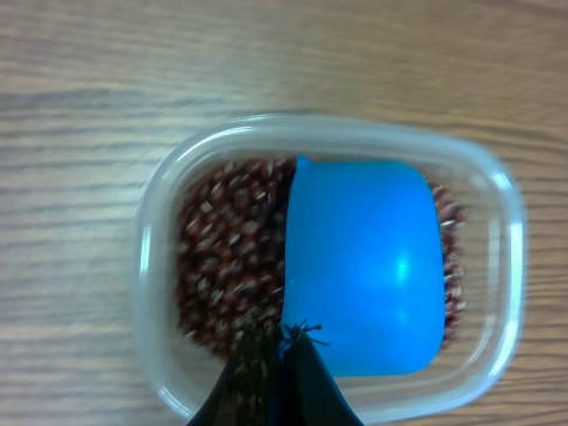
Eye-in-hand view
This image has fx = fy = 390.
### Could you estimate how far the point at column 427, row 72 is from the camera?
9.2 inches

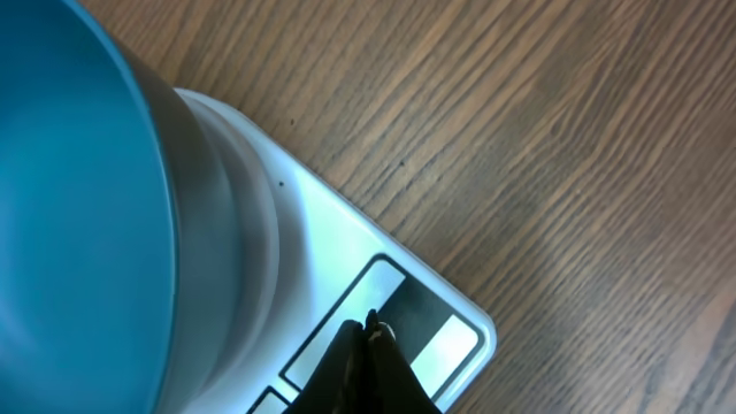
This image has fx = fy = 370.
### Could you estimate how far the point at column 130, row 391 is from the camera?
5.5 inches

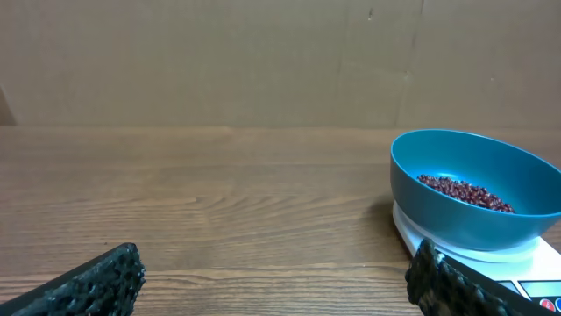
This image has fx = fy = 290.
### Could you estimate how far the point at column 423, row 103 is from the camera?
24.6 inches

